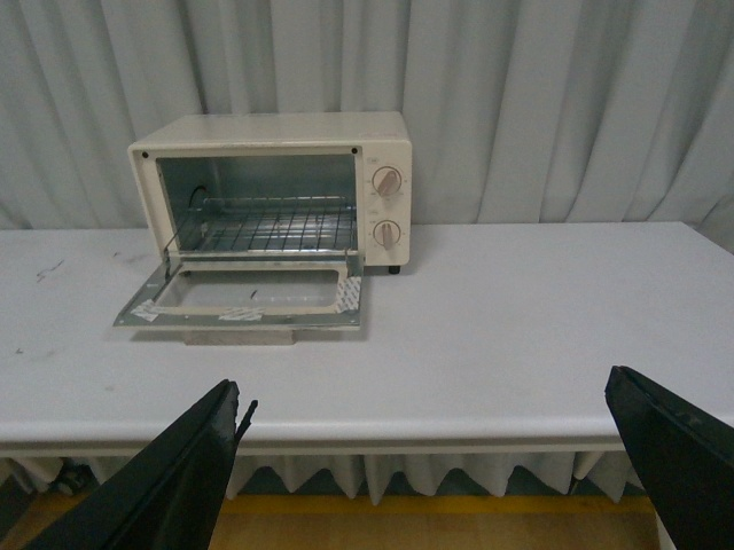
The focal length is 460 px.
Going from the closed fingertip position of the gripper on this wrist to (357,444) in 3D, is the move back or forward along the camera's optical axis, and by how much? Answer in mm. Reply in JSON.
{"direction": "forward", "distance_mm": 325}

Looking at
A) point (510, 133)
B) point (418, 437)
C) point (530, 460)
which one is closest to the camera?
point (418, 437)

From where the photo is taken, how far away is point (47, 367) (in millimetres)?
508

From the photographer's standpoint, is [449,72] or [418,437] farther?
[449,72]

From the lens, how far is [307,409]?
0.451 m

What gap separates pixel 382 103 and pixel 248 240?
0.294 metres

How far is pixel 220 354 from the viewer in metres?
0.521

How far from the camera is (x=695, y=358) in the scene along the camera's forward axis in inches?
19.94

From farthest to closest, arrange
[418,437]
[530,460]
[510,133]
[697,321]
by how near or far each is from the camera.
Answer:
[530,460] → [510,133] → [697,321] → [418,437]

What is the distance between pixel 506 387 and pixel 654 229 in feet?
1.847

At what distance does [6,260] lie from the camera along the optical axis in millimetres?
735

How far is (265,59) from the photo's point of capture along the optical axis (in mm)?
683

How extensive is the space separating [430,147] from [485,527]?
0.844 meters

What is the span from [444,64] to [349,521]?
3.148ft

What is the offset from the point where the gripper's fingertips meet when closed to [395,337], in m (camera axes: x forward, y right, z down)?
(0.449, 0.025, 0.046)

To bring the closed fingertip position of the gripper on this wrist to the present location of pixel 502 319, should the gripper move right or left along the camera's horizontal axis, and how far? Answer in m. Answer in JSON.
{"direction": "right", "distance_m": 0.164}

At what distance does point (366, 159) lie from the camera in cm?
56.8

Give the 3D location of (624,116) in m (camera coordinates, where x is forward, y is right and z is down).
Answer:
(0.708, 0.401, -0.257)

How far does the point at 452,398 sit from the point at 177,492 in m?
0.410

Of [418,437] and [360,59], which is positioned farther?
[360,59]

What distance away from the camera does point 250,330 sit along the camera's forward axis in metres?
0.513

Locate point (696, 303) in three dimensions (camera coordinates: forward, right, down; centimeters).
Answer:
(61.3, 44.6, 3.0)

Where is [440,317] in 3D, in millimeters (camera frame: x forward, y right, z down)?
(586, 94, 48)

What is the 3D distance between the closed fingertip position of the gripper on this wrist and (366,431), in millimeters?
345

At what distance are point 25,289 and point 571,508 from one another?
1.176 meters

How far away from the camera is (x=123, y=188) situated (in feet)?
2.559
